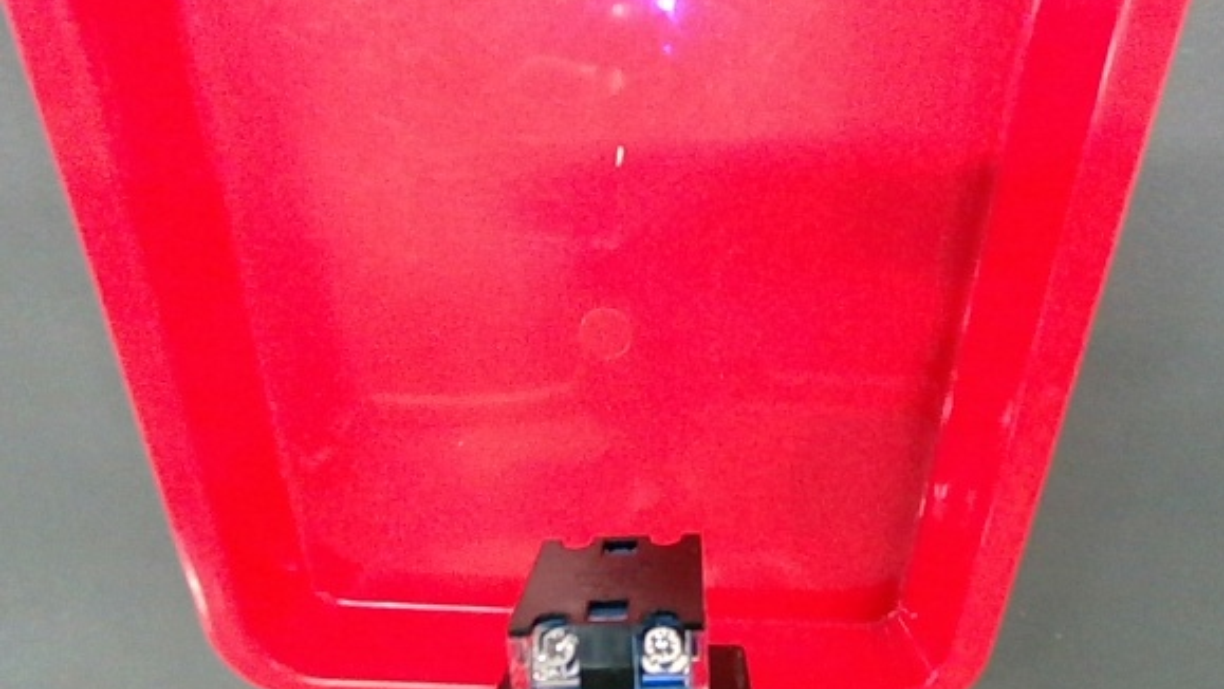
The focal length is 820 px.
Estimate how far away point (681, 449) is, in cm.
26.9
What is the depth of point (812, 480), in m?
0.28
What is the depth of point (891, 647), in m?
0.29
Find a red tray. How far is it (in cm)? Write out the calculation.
Location: (510, 229)
Opposite edges: (106, 312), (1091, 312)
Span in pixels = 1091 − 106 = 985 px
Actual span ≈ 26.4 cm
Distance from the camera = focal length × actual span / span in pixels = 820 × 26.4 / 985 = 22.0 cm
